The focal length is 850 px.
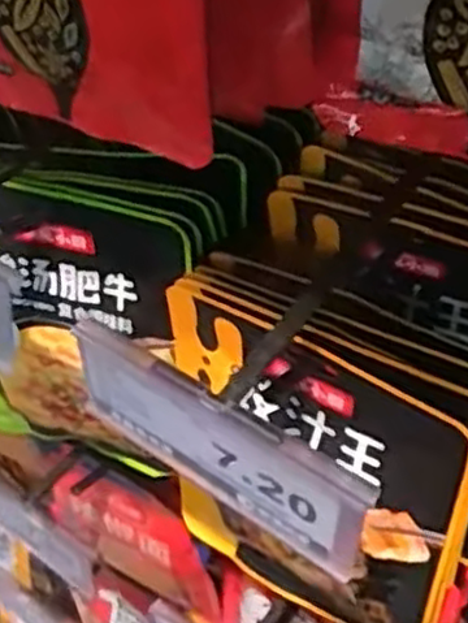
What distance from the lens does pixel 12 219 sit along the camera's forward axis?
14.15 inches

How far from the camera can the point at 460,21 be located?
24.9 cm

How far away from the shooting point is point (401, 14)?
0.850ft

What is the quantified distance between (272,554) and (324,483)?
17.6 cm

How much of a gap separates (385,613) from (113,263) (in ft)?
0.62

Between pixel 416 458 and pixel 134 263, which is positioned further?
pixel 134 263

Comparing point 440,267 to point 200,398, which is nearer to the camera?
point 200,398

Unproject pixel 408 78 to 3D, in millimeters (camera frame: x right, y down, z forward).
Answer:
(57, -76, 273)

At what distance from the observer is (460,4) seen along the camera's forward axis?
0.24 m

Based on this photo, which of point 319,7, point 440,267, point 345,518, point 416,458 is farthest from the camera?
point 440,267

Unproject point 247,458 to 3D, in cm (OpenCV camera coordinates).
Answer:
(0.4, 4.2, 25.5)

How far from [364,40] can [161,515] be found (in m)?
0.37

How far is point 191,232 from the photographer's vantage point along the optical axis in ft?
1.16

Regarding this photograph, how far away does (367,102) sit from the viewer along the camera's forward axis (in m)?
0.29

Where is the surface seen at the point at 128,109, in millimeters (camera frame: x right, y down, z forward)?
(-35, -66, 272)

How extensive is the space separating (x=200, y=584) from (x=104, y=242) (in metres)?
0.31

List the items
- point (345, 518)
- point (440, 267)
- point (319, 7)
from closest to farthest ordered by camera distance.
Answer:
1. point (345, 518)
2. point (319, 7)
3. point (440, 267)

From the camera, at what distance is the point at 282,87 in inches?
11.44

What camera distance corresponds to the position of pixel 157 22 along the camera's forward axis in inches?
9.49

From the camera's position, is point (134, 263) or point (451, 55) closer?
point (451, 55)

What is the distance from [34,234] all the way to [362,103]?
0.16m

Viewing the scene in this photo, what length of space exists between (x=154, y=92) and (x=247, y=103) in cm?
4.5

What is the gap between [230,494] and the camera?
0.27 meters
